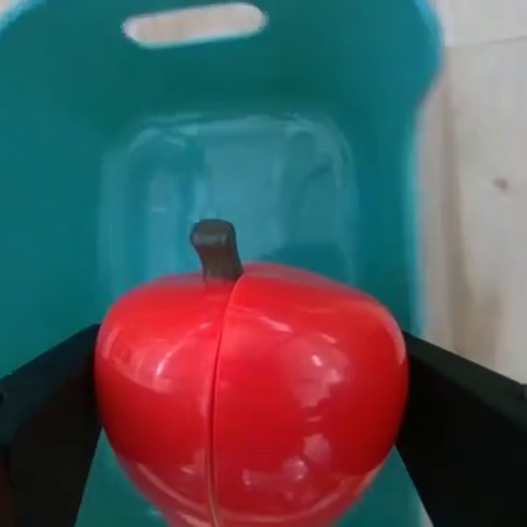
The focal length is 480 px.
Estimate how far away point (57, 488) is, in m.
0.076
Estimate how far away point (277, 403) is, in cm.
6.7
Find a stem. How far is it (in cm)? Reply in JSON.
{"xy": [217, 251], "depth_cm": 8.1}
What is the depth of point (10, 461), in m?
0.060
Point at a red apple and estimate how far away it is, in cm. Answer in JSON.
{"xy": [252, 388], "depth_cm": 6.8}
